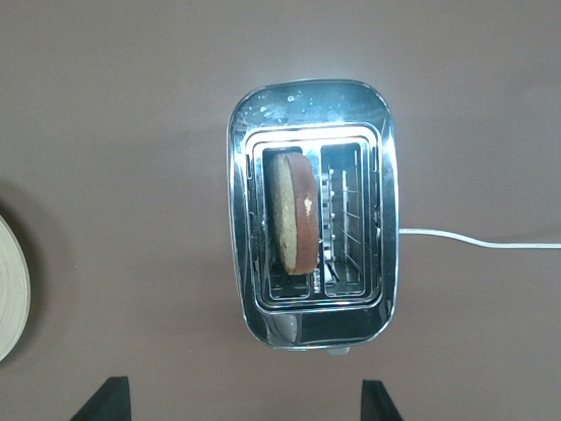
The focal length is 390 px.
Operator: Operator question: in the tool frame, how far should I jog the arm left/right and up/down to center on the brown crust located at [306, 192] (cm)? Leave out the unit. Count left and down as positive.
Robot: [-3.6, -8.4]
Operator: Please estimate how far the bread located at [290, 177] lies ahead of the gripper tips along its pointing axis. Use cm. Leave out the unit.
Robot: 16.3
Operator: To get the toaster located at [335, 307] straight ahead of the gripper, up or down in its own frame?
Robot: down
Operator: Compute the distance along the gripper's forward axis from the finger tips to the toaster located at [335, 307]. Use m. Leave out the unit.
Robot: 0.206
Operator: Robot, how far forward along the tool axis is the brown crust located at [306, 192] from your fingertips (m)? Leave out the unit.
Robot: 0.153
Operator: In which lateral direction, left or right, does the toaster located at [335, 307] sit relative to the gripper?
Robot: right
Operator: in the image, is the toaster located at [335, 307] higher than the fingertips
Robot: yes
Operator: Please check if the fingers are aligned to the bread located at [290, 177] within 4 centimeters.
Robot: no
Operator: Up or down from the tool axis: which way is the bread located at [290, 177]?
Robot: up
